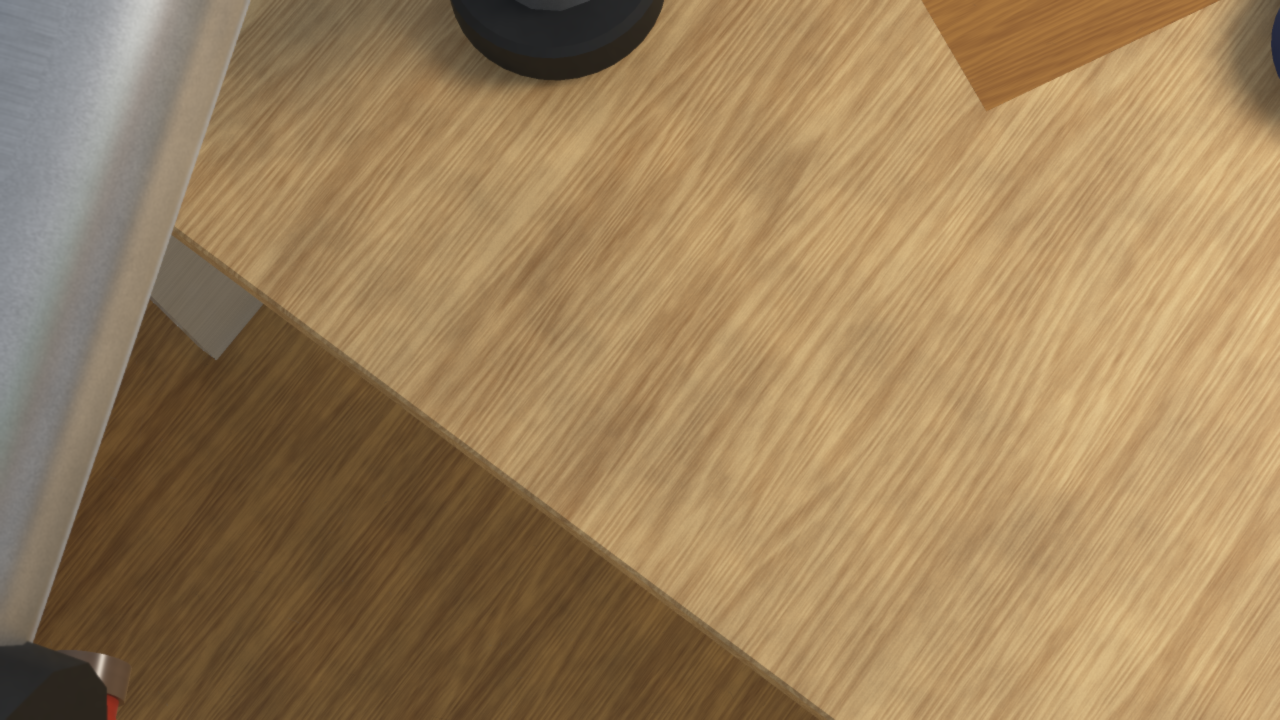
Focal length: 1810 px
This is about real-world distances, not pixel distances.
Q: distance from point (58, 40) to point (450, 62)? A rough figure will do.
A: 540 mm.
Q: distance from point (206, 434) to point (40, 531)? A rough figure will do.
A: 1140 mm.
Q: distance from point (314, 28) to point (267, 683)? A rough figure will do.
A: 700 mm.
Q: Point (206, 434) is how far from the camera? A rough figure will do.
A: 1534 mm.
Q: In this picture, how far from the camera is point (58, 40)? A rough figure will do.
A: 407 mm.
